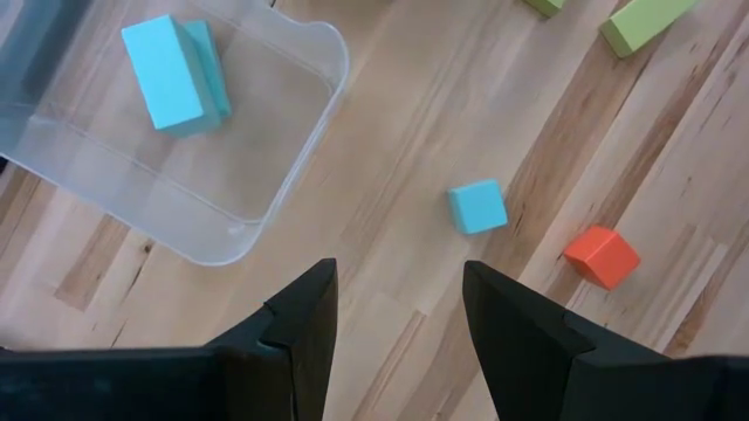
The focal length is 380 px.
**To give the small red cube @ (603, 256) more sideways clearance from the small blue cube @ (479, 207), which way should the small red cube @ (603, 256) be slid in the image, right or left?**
right

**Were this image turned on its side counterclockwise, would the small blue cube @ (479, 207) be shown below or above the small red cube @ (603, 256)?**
below

